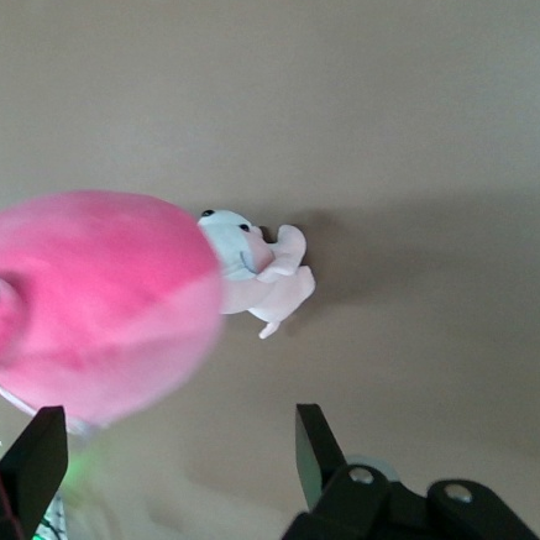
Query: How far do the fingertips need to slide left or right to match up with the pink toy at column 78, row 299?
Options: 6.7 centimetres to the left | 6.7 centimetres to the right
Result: 6.7 centimetres to the left
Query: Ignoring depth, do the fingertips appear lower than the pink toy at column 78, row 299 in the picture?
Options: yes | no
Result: yes
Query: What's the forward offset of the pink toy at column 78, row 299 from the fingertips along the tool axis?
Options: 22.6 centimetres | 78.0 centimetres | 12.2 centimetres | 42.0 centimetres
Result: 12.2 centimetres
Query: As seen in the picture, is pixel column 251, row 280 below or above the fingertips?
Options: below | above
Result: above
